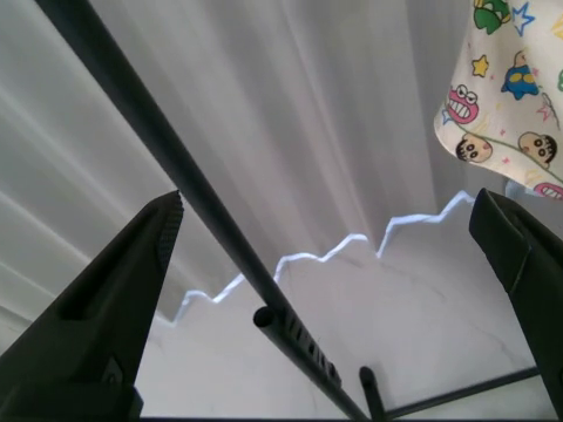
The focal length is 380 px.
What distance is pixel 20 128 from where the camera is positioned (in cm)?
87.5

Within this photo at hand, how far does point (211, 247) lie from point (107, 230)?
1.027 ft

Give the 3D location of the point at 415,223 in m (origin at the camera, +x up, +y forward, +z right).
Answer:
(-0.043, 1.272, 0.457)

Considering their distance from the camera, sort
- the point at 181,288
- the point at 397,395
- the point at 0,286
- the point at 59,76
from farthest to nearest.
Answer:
the point at 181,288 > the point at 0,286 > the point at 397,395 > the point at 59,76

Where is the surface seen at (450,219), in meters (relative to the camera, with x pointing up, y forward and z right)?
(-0.030, 1.231, 0.560)

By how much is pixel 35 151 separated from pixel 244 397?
0.858m

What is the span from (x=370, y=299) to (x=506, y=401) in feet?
1.413

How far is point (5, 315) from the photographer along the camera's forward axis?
4.122 feet

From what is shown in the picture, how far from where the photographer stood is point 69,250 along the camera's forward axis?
3.665ft

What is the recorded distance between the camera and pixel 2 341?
4.313ft

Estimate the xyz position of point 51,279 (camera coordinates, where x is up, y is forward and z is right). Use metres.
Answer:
(-0.209, 1.169, -0.696)

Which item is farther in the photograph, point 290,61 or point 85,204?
point 85,204

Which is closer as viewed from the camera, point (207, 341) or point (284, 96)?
point (284, 96)

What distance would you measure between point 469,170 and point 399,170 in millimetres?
233

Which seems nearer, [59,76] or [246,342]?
[59,76]

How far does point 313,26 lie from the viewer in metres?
0.817

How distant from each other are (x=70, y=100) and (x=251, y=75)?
0.401 meters

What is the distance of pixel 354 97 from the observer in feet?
3.110

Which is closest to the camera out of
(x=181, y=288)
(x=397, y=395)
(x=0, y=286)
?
(x=397, y=395)

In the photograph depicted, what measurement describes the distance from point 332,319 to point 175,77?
0.810 m

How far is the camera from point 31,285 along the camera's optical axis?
3.841 feet

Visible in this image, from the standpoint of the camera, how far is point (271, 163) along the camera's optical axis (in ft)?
3.487

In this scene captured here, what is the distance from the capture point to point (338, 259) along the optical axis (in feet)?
4.251
